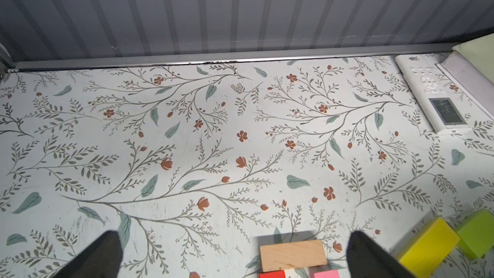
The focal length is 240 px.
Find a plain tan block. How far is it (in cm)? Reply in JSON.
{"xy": [295, 254], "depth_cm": 27.3}
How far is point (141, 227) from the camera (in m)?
0.294
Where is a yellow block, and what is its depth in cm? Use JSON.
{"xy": [434, 242], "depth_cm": 28.8}
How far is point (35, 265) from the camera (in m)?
0.268
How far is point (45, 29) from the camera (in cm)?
40.9
